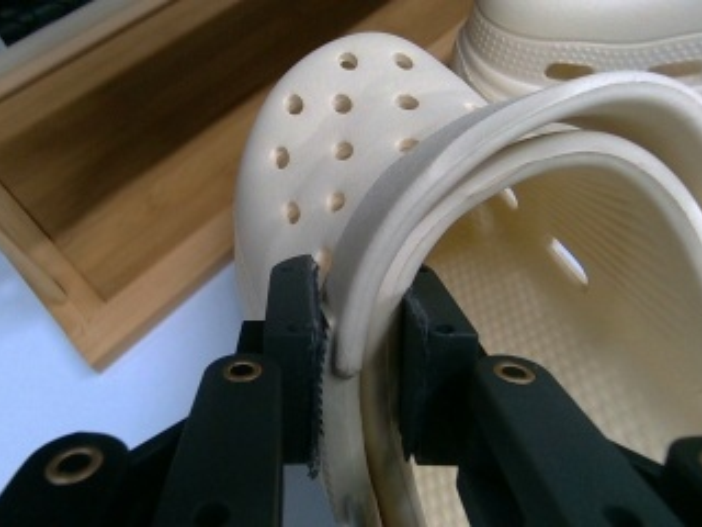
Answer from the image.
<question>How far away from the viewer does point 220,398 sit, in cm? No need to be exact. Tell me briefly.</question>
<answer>The range from the camera to point 220,398 is 6 centimetres.</answer>
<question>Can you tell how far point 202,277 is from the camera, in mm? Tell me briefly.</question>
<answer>From where the picture was taken, point 202,277 is about 211 millimetres away.</answer>
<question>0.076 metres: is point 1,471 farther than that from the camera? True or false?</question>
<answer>True.</answer>
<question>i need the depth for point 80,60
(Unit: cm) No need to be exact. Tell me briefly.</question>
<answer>The camera is separated from point 80,60 by 31 centimetres.</answer>
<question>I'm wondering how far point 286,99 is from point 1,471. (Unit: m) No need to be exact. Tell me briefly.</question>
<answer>Point 1,471 and point 286,99 sit about 0.18 metres from each other.</answer>
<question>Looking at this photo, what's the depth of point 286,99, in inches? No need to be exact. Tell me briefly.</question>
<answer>The range from the camera to point 286,99 is 7 inches.</answer>
